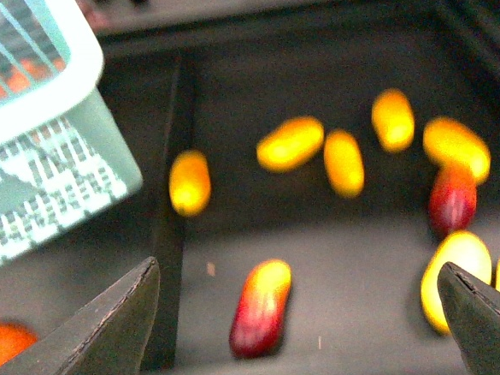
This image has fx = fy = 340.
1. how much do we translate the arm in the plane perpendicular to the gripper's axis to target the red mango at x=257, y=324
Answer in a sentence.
To point right at the red mango at x=257, y=324, I need to shift 0.9 inches to the left and 10.2 inches down.
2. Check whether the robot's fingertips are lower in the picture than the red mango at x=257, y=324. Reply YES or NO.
NO.
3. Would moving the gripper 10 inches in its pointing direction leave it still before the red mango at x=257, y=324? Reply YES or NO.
NO
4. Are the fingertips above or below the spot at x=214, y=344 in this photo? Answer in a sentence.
In the photo, the fingertips are above the spot at x=214, y=344.
